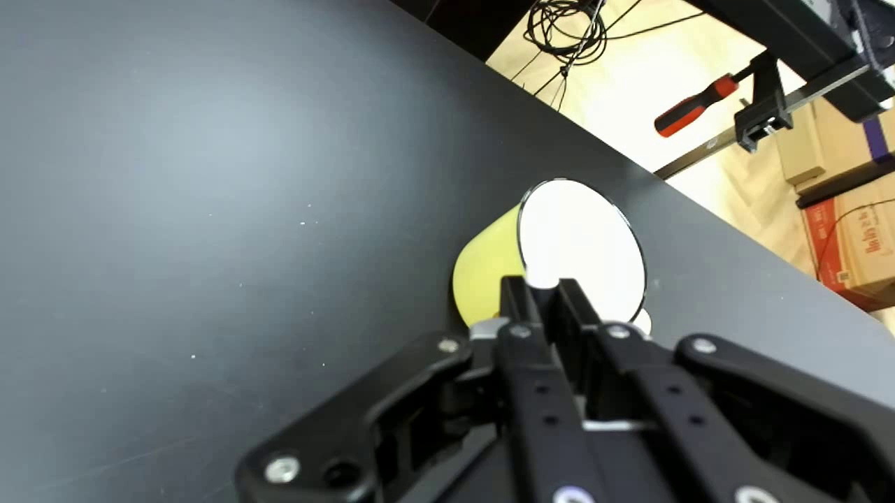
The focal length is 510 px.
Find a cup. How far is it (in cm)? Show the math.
Location: (489, 270)
Endpoints: (459, 253), (641, 248)
Size in pixels = sqrt((641 - 459)**2 + (253 - 248)**2) = 182 px
Physical size ~ 11.6 cm
Distance = focal length * physical size / size in pixels = 510 * 11.6 / 182 = 32.5 cm
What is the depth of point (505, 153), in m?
0.411
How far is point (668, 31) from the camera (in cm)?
219.2
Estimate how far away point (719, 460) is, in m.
0.077
